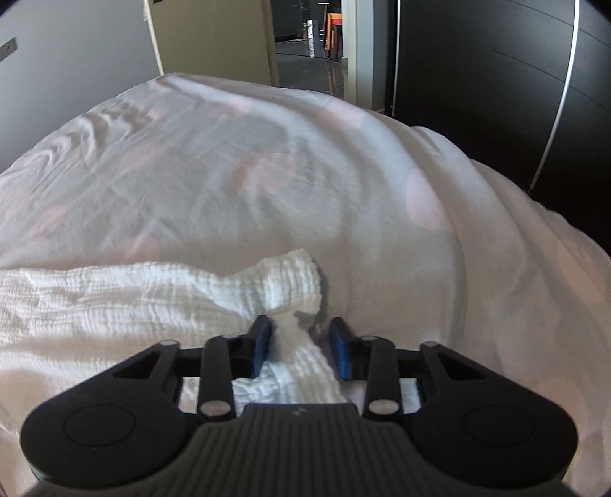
<question>How far back from the lens is the surface at (223,214), in mm? Roughly is fine.</question>
<answer>roughly 218 mm</answer>
<question>In three-dimensional space, how far apart are the surface at (467,118) and the surface at (439,107), in mm? Roughly is fine.</question>
<answer>roughly 144 mm</answer>
<question>How far does the surface at (415,304) lie from the point of view of this shot, in mm? Roughly is fine.</question>
<answer>roughly 156 mm</answer>
<question>The surface at (439,107) — depth, in mm? Roughly is fine.</question>
<answer>roughly 1046 mm</answer>
<question>Determine whether the surface at (467,118) or the surface at (248,119) is closer to the camera.</question>
<answer>the surface at (248,119)</answer>
<question>Distance from camera to the surface at (241,101) minus distance to the surface at (389,185): what is it, in mm? Roughly is fine.</question>
<answer>roughly 155 mm</answer>
